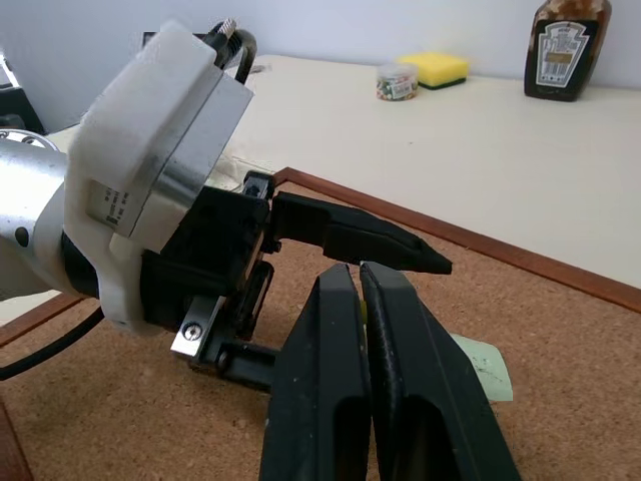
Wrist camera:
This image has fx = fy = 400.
If I drew a straight line from the surface at [369, 439] to the surface at [124, 259], how long would it be?
(A) 9.3 cm (B) 6.4 cm
A
the surface at [191, 86] vs the surface at [369, 439], which is further away
(A) the surface at [369, 439] (B) the surface at [191, 86]
B
Length of the straight line joining the surface at [423, 346] and the surface at [163, 28]?
(A) 10.3 cm (B) 5.6 cm
A
is the surface at [423, 346] further away than 2.7 cm from cam
(A) Yes (B) No
A
For this photo, is the surface at [124, 259] or the surface at [249, 332] closer to the camera?
(A) the surface at [249, 332] (B) the surface at [124, 259]
B
What's the camera's distance to the surface at [163, 28]?
(A) 2.2 cm (B) 4.9 cm (C) 10.6 cm (D) 1.0 cm
C
